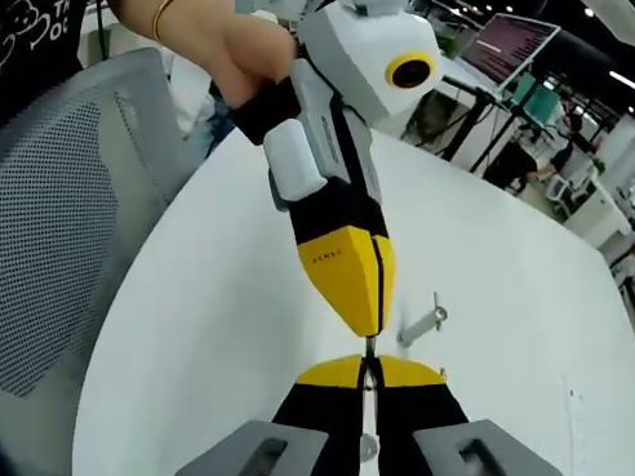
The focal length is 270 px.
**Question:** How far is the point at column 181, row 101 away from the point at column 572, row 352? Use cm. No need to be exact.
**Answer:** It comes to 112 centimetres.

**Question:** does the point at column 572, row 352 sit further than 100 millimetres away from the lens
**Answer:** Yes.

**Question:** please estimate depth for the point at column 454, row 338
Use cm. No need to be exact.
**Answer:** Estimated at 26 centimetres.

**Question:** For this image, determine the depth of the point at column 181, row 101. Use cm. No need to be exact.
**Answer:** The point at column 181, row 101 sits about 69 centimetres away.

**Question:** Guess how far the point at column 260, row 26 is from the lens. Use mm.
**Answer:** 120 millimetres, roughly.

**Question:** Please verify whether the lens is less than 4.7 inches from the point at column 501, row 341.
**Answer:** No.

